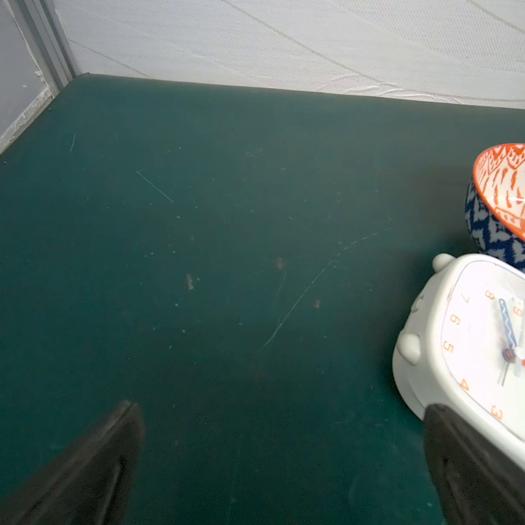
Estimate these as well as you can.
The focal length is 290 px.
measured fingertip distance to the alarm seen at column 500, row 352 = 12 centimetres.
